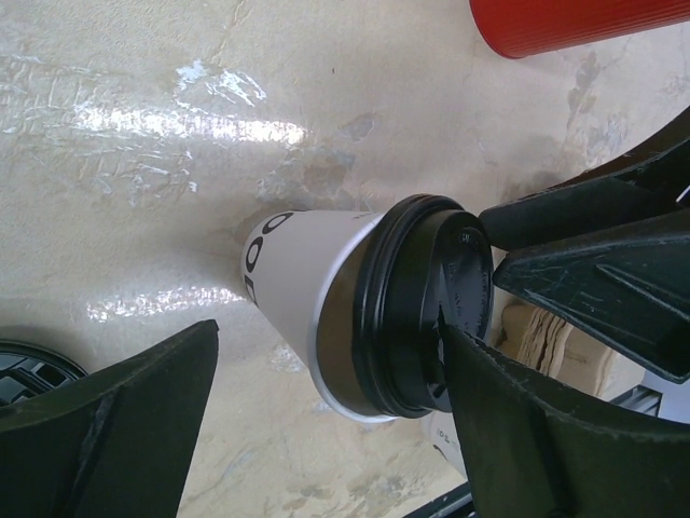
Please compare the point at [596, 98] and the point at [487, 478] and say which is nearer to the camera.
A. the point at [487, 478]
B. the point at [596, 98]
A. the point at [487, 478]
Please compare the point at [539, 46] and the point at [560, 297] and say which is nearer to the camera.
A. the point at [539, 46]
B. the point at [560, 297]
B. the point at [560, 297]
Please compare the point at [610, 35] and the point at [264, 31] and say which is nearer to the camera.
A. the point at [610, 35]
B. the point at [264, 31]
B. the point at [264, 31]
i need the depth for the point at [524, 193]
A. 65.0 cm
B. 37.3 cm
B. 37.3 cm
I want to know how far the point at [487, 478] is from the point at [560, 297].
A. 8.5 cm
B. 4.0 cm
C. 38.6 cm
D. 18.1 cm
A. 8.5 cm
